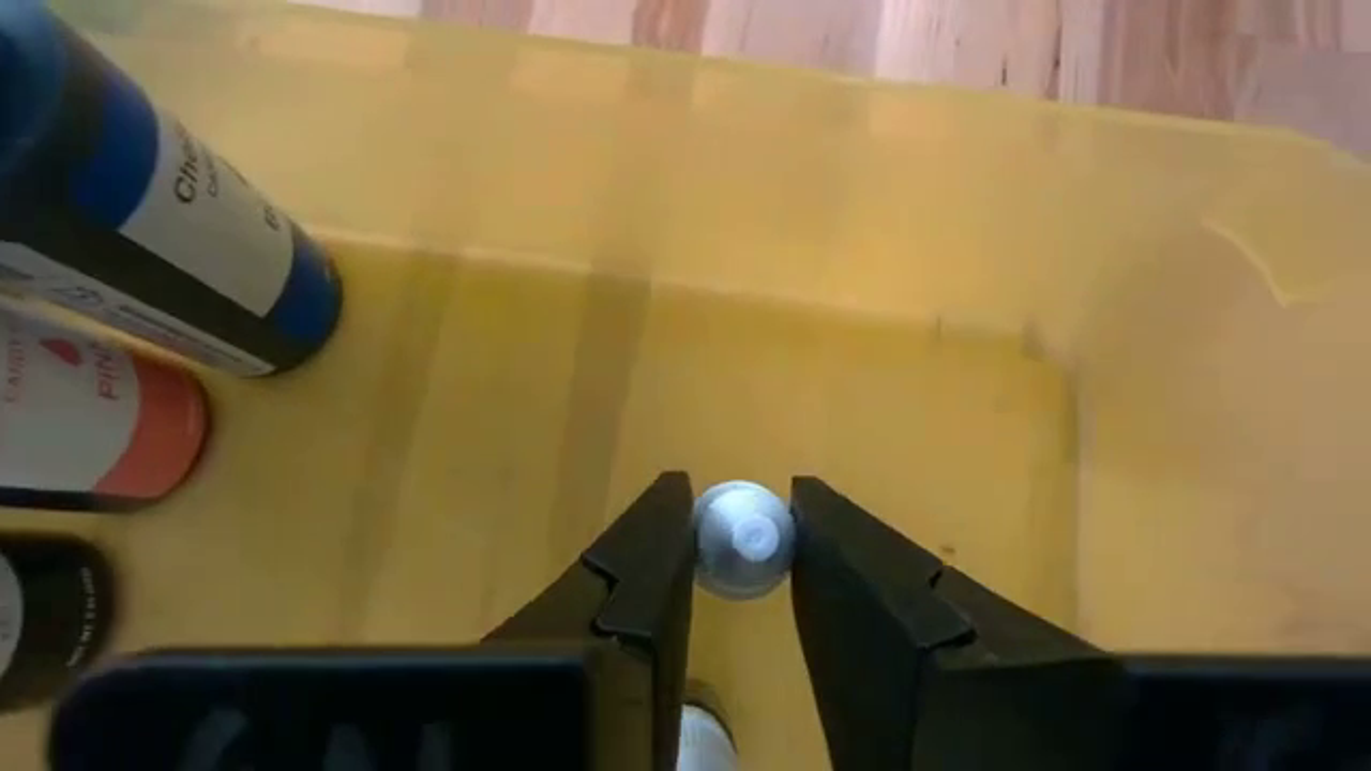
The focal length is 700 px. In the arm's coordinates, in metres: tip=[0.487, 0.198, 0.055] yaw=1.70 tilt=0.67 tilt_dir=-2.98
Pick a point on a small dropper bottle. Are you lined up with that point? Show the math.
Small dropper bottle: pixel (746, 534)
Going straight down, the gripper lands at: (754, 512)
Gap right in the image ~ -0.003 m
Gap up in the image ~ -0.005 m
Image right, in the arm's axes = (cos(yaw), sin(yaw)) = (cos(1.70), sin(1.70)) = (-0.129, 0.992)
Image up, in the arm's axes = (-sin(yaw), cos(yaw)) = (-0.992, -0.129)
Move = gap right * image right + gap up * image up = -0.003 * (-0.129, 0.992) + (-0.005) * (-0.992, -0.129) = (0.005, -0.002) m
Goal = tip + move = (0.487, 0.198) + (0.005, -0.002) = (0.492, 0.196) m
Distance to move = sqrt(0.005**2 + (-0.002)**2) = 0.005 m
Lined up (within 0.02 m)? 0.005 < 0.02, so yes
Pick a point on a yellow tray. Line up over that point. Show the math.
Yellow tray: pixel (1115, 407)
Going straight down, the gripper lands at: (754, 512)
Gap right in the image ~ 0.083 m
Gap up in the image ~ 0.028 m
Image right, in the arm's axes = (cos(yaw), sin(yaw)) = (cos(1.70), sin(1.70)) = (-0.129, 0.992)
Image up, in the arm's axes = (-sin(yaw), cos(yaw)) = (-0.992, -0.129)
Move = gap right * image right + gap up * image up = 0.083 * (-0.129, 0.992) + 0.028 * (-0.992, -0.129) = (-0.038, 0.079) m
Goal = tip + move = (0.487, 0.198) + (-0.038, 0.079) = (0.449, 0.277) m
Distance to move = sqrt((-0.038)**2 + 0.079**2) = 0.088 m
Lined up to begin with (within 0.02 m)? 0.088 >= 0.02, so no
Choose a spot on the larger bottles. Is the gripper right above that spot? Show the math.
Larger bottles: pixel (163, 204)
Going straight down, the gripper lands at: (754, 512)
Gap right in the image ~ -0.085 m
Gap up in the image ~ 0.041 m
Image right, in the arm's axes = (cos(yaw), sin(yaw)) = (cos(1.70), sin(1.70)) = (-0.129, 0.992)
Image up, in the arm's axes = (-sin(yaw), cos(yaw)) = (-0.992, -0.129)
Move = gap right * image right + gap up * image up = -0.085 * (-0.129, 0.992) + 0.041 * (-0.992, -0.129) = (-0.030, -0.090) m
Goal = tip + move = (0.487, 0.198) + (-0.030, -0.090) = (0.457, 0.108) m
Distance to move = sqrt((-0.030)**2 + (-0.090)**2) = 0.095 m
Lined up (within 0.02 m)? 0.095 >= 0.02, so no
